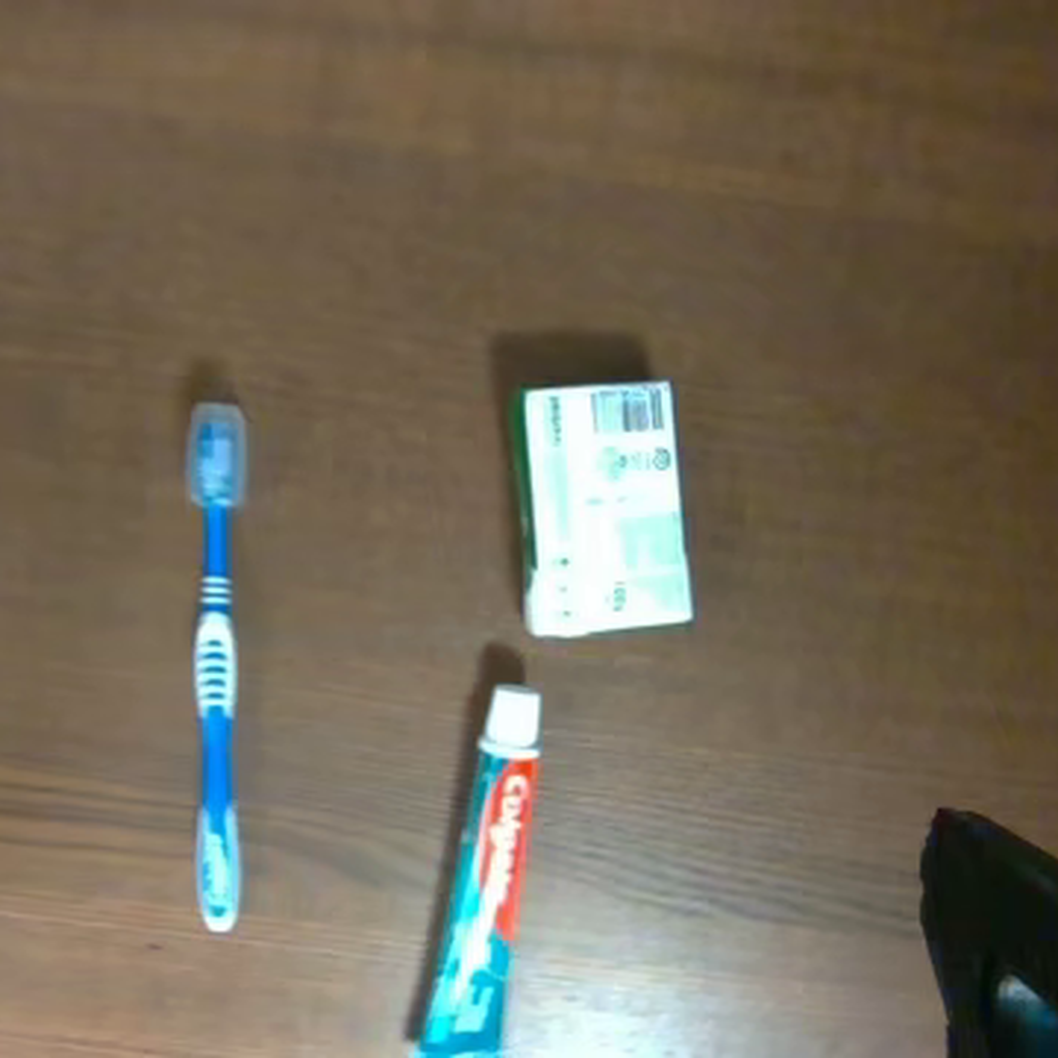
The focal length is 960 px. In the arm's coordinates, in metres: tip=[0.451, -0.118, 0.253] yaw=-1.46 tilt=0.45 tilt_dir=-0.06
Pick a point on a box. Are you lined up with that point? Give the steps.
Box: pixel (592, 430)
Where the gripper would land: (363, 627)
Offset right in the picture ≈ 0.077 m
Offset up in the picture ≈ 0.071 m
Picture right, in the arm's axes = (cos(yaw), sin(yaw)) = (cos(-1.46), sin(-1.46)) = (0.111, -0.994)
Picture up, in the arm's axes = (-sin(yaw), cos(yaw)) = (0.994, 0.111)
Move = offset right · picture right + offset up · picture up = 0.077 · (0.111, -0.994) + 0.071 · (0.994, 0.111) = (0.079, -0.069) m
New position = tip + move = (0.451, -0.118) + (0.079, -0.069) = (0.530, -0.187) m
Length of the move = √(0.079² + (-0.069)²) = 0.105 m
Lined up (within 0.02 m)? 0.105 ≥ 0.02, so no
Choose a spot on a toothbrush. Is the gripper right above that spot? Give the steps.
Toothbrush: pixel (221, 454)
Where the gripper would land: (363, 627)
Offset right in the picture ≈ -0.051 m
Offset up in the picture ≈ 0.061 m
Picture right, in the arm's axes = (cos(yaw), sin(yaw)) = (cos(-1.46), sin(-1.46)) = (0.111, -0.994)
Picture up, in the arm's axes = (-sin(yaw), cos(yaw)) = (0.994, 0.111)
Move = offset right · picture right + offset up · picture up = -0.051 · (0.111, -0.994) + 0.061 · (0.994, 0.111) = (0.055, 0.057) m
New position = tip + move = (0.451, -0.118) + (0.055, 0.057) = (0.506, -0.061) m
Length of the move = √(0.055² + 0.057²) = 0.079 m
Lined up (within 0.02 m)? 0.079 ≥ 0.02, so no
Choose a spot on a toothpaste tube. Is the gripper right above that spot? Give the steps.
Toothpaste tube: pixel (474, 944)
Where the gripper would land: (363, 627)
Offset right in the picture ≈ 0.041 m
Offset up in the picture ≈ -0.112 m
Picture right, in the arm's axes = (cos(yaw), sin(yaw)) = (cos(-1.46), sin(-1.46)) = (0.111, -0.994)
Picture up, in the arm's axes = (-sin(yaw), cos(yaw)) = (0.994, 0.111)
Move = offset right · picture right + offset up · picture up = 0.041 · (0.111, -0.994) + (-0.112) · (0.994, 0.111) = (-0.107, -0.053) m
New position = tip + move = (0.451, -0.118) + (-0.107, -0.053) = (0.344, -0.171) m
Length of the move = √((-0.107)² + (-0.053)²) = 0.119 m
Lined up (within 0.02 m)? 0.119 ≥ 0.02, so no
